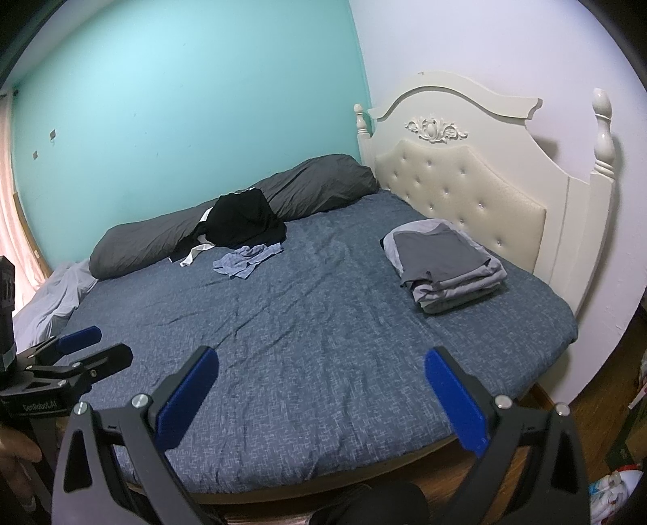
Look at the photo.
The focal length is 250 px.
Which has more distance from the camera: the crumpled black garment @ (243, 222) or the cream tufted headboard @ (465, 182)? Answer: crumpled black garment
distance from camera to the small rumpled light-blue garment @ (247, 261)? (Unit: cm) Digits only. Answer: 98.0
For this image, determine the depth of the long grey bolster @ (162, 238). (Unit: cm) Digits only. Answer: 115.7
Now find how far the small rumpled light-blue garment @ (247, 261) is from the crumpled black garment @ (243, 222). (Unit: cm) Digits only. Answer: 32.8
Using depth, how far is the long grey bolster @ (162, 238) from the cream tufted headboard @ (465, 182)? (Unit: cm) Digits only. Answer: 145.8
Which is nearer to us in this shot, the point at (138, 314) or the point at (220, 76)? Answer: point at (138, 314)
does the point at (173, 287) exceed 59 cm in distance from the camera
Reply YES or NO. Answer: YES
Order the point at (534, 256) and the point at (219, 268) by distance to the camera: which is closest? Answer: point at (534, 256)
